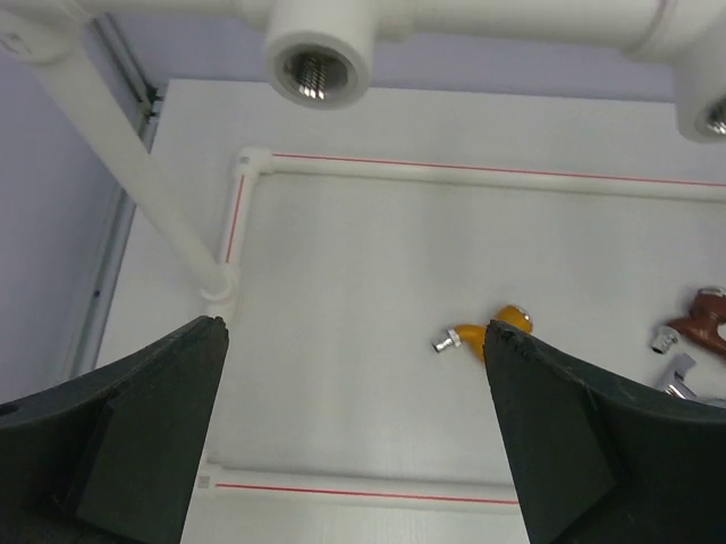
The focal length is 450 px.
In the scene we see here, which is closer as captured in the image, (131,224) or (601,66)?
(131,224)

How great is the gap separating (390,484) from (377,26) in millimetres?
400

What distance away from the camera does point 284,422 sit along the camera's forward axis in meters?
0.46

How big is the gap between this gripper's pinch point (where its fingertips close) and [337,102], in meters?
0.08

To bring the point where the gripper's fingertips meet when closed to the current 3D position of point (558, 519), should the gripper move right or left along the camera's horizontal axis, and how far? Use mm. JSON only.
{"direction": "right", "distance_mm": 45}

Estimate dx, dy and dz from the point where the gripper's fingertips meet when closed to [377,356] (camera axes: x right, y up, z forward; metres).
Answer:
(0.018, -0.072, 0.343)

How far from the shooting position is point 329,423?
464 mm

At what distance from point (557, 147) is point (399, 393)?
0.40 m

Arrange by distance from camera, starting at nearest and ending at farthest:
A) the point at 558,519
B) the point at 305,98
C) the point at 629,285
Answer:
the point at 558,519 < the point at 305,98 < the point at 629,285

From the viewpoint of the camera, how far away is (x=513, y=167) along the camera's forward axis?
0.59m

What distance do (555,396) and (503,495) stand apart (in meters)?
0.39

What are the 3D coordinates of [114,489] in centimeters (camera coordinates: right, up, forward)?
(-4.6, -3.9, 8.1)

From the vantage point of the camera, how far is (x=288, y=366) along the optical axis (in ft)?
1.59

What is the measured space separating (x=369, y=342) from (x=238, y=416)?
0.16 meters

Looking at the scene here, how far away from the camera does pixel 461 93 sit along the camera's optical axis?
0.64m

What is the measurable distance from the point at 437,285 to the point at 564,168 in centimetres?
25.0

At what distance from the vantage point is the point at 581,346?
0.50 meters

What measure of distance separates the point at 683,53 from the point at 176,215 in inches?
12.29

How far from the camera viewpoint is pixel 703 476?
57 millimetres

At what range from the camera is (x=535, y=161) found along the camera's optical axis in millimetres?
599

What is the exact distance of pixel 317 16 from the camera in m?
0.14

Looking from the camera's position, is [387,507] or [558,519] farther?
[387,507]

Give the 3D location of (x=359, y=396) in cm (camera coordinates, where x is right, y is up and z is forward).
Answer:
(-0.5, -13.0, 47.6)

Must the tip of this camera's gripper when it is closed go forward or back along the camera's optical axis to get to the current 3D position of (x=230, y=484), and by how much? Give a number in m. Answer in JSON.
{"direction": "forward", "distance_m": 0.264}

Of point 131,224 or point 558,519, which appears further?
point 131,224

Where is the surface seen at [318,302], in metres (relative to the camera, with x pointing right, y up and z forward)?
(-0.053, -0.032, 0.514)

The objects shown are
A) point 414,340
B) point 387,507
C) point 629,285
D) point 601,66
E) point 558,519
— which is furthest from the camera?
point 601,66
